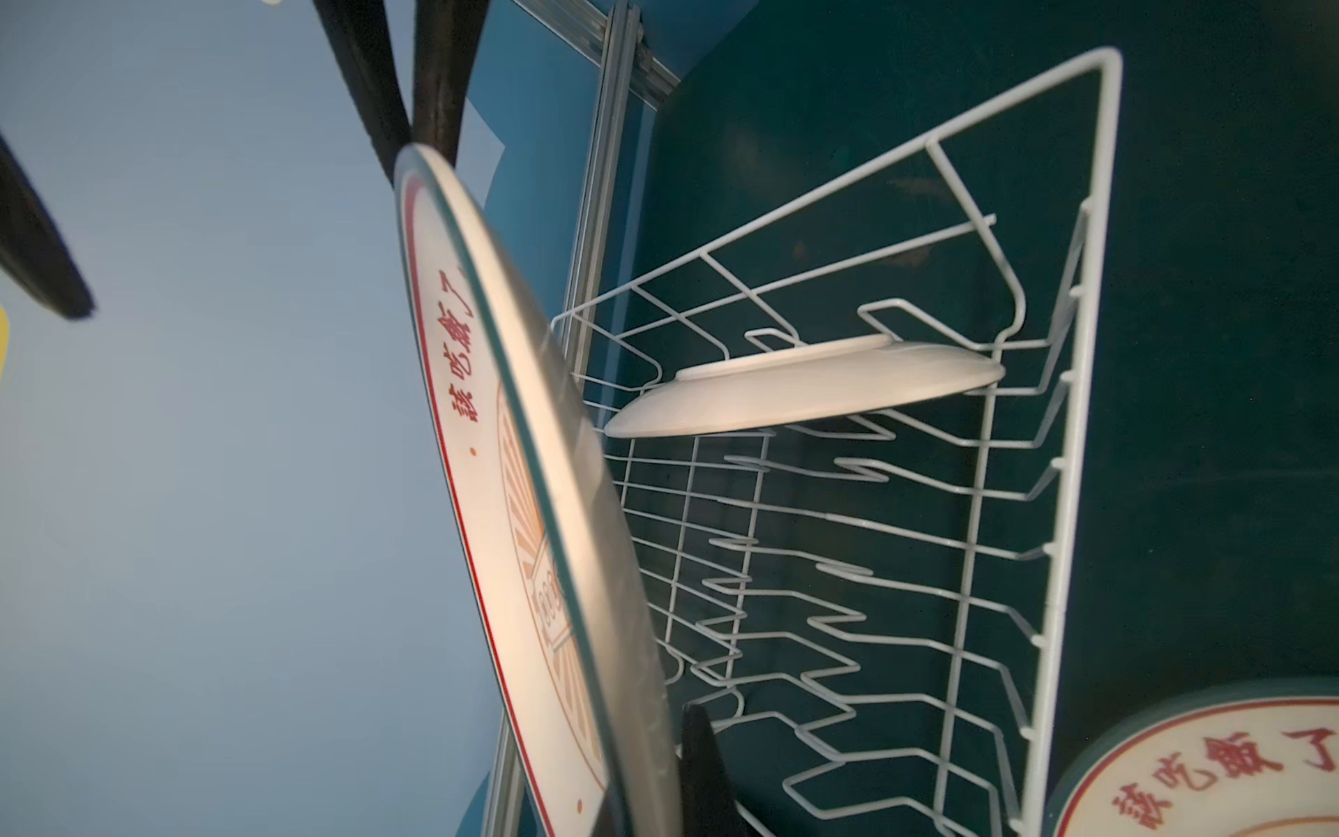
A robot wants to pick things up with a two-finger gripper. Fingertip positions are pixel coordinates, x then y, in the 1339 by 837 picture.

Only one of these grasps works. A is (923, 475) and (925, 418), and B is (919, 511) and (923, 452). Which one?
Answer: B

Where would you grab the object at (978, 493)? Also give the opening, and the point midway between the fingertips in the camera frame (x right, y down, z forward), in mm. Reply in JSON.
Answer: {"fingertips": [[916, 451], [932, 517]], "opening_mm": 38, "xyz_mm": [155, 11, 273]}

